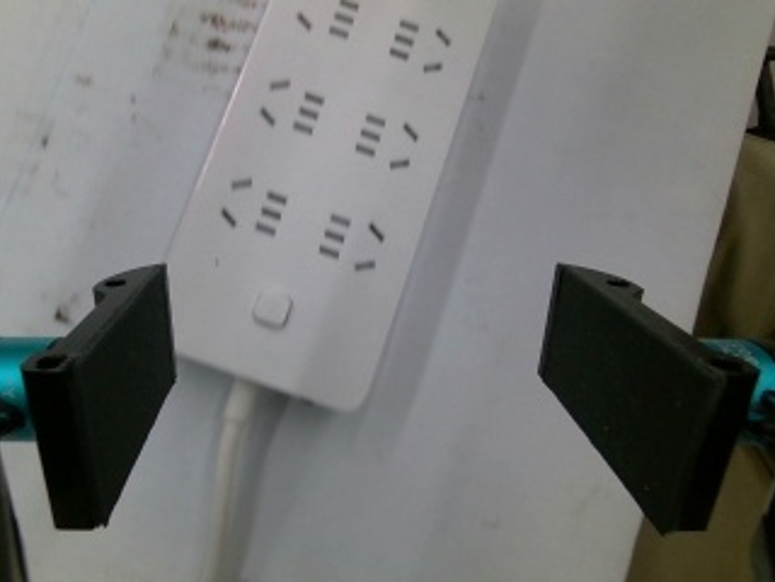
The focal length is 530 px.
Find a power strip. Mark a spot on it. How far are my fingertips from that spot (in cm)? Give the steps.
Where the fingertips would meet: at (357, 326), depth: about 11.4 cm
Power strip: at (333, 183), depth: about 20.0 cm
Ahead = object depth - fingertip depth = 20.0 - 11.4 = 8.6 cm
Right of the fingertips: about -0.2 cm
Down from the fingertips: about -4.8 cm
Distance = sqrt(ahead^2 + right^2 + down^2) = sqrt(8.6^2 + (-0.2)^2 + (-4.8)^2) = 9.9 cm
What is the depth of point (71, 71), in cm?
23.0
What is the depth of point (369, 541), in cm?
21.4
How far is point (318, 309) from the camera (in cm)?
19.4
